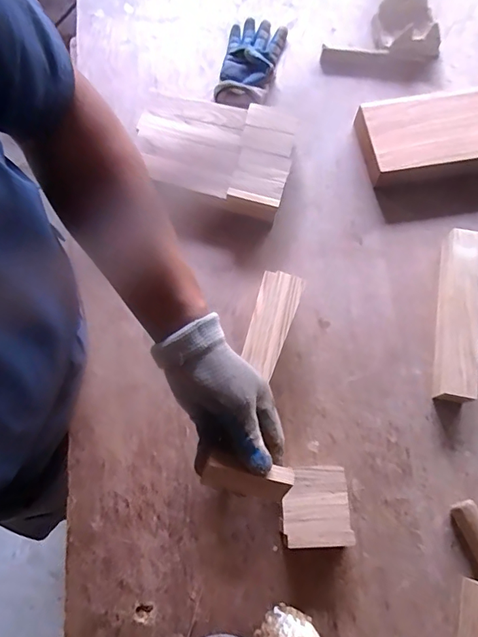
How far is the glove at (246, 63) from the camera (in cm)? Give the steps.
Edge pixels: (263, 20), (239, 107)
Actual span: about 16.6 cm
Span in pixels = sqrt((263 - 239)^2 + (107 - 20)^2) = 90 px
Focal length: about 450 px
Depth = focal length * actual span / span in pixels = 450 * 16.6 / 90 = 83.0 cm
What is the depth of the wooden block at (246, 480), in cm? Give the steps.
Edge pixels: (202, 469), (292, 486)
Actual span: about 8.9 cm
Span in pixels = sqrt((292 - 202)^2 + (486 - 469)^2) = 92 px
Depth = focal length * actual span / span in pixels = 450 * 8.9 / 92 = 43.5 cm
